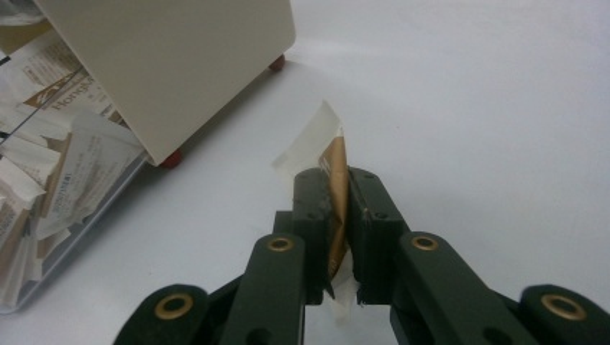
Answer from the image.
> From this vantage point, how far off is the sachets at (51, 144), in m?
The depth is 0.157 metres.
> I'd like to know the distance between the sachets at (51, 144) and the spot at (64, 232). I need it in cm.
Close to 4.5 centimetres.
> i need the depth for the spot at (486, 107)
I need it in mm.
Approximately 200 millimetres.
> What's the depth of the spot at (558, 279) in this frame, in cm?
Depth: 12.9 centimetres.
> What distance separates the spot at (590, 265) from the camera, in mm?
That's 131 millimetres.
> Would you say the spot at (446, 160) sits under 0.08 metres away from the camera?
Nope.
